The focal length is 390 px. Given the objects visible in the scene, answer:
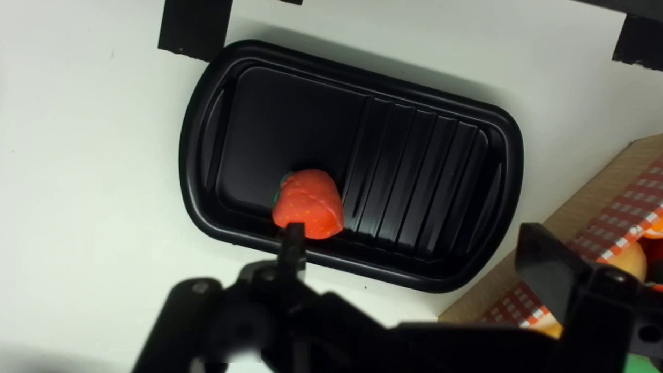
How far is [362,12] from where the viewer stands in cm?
29.7

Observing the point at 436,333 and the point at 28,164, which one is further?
the point at 28,164

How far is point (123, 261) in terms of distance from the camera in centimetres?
35.0

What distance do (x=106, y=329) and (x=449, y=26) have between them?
1.307ft

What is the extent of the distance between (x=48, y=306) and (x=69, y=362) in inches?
2.35

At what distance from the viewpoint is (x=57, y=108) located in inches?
12.54

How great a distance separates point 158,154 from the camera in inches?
12.84

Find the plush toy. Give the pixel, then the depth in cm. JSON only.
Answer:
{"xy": [310, 202], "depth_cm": 28.0}

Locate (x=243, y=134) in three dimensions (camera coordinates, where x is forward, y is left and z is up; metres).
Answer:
(0.318, 0.071, 0.043)

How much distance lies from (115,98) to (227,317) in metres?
0.274

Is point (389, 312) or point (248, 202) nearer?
point (248, 202)

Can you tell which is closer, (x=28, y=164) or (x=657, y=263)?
(x=657, y=263)

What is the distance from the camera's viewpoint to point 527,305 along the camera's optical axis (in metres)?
0.259

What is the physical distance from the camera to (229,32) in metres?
0.302

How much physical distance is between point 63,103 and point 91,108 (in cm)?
2.2

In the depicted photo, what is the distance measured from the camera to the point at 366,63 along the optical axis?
1.001ft

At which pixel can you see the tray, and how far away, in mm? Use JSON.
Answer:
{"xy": [289, 114], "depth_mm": 313}

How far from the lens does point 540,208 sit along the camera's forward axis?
1.085ft

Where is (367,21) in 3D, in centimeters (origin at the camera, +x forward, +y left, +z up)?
(29.8, -2.7, 12.6)
